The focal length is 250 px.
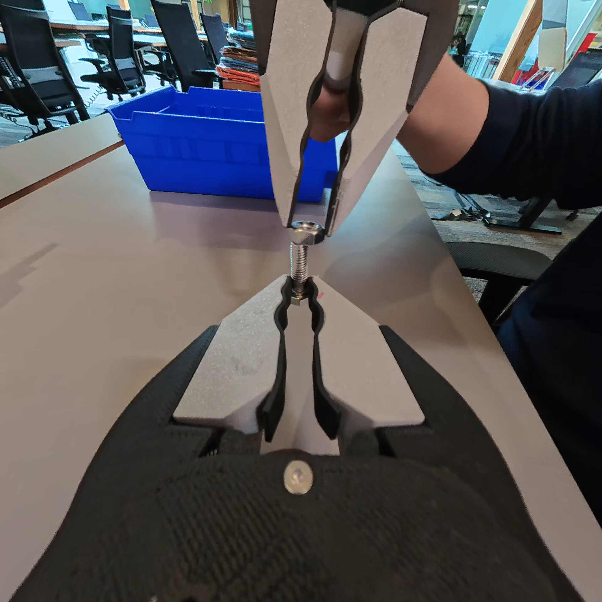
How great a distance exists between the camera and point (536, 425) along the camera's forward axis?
179 mm

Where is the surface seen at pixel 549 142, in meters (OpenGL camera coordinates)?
(0.240, 0.153, -0.244)

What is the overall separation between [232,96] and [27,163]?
366 mm

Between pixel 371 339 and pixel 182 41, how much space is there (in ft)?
8.26

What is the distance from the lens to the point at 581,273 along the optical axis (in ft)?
0.86

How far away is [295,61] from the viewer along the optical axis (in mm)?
110

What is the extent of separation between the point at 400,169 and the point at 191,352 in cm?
58.5

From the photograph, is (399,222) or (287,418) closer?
(287,418)

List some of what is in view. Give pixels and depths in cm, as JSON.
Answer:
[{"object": "nut", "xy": [306, 234], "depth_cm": 12.3}, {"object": "bolt", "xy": [299, 264], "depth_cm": 13.3}, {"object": "worktop", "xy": [97, 261], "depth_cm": 26.9}]

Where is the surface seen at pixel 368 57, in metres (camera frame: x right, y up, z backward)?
(0.030, 0.107, -0.111)

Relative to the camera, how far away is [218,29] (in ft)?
7.18

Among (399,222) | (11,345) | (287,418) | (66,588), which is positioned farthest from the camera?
(399,222)

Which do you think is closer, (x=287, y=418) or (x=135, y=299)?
(x=287, y=418)

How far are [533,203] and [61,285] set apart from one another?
2699mm

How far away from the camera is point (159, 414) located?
0.213ft

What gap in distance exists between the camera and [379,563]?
4.0 centimetres

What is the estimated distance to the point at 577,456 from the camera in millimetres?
222

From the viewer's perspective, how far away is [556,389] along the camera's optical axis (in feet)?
0.81
